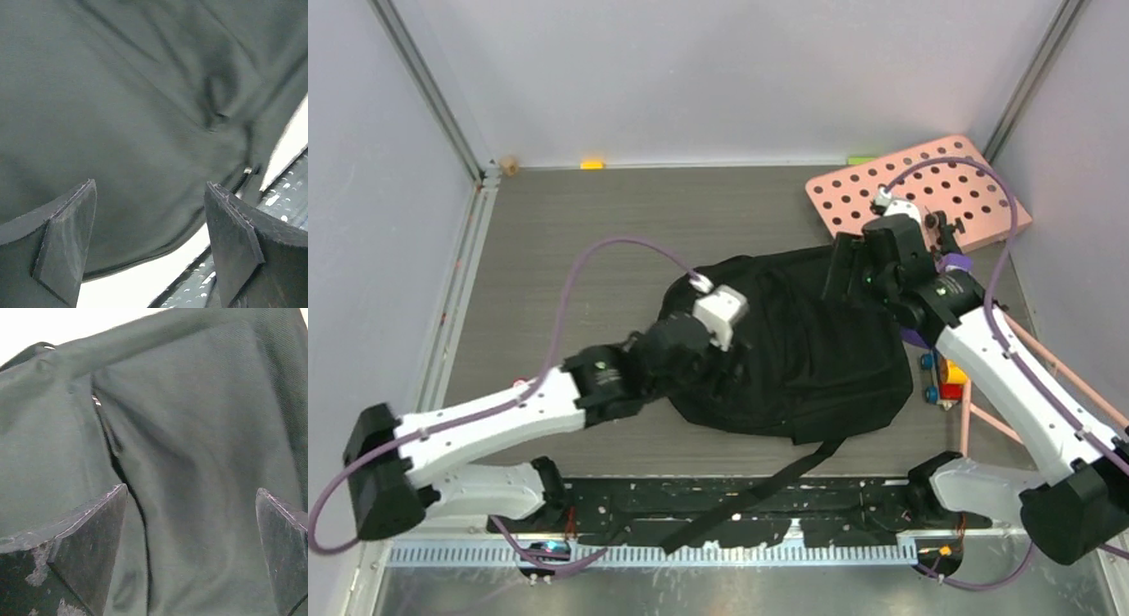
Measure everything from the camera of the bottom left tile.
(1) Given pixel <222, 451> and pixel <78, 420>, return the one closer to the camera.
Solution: pixel <222, 451>
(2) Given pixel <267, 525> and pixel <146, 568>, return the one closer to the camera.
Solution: pixel <267, 525>
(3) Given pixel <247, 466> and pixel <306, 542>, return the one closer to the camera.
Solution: pixel <306, 542>
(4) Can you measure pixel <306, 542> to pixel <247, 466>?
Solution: approximately 13.5 cm
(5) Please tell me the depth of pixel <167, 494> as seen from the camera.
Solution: approximately 22.8 cm
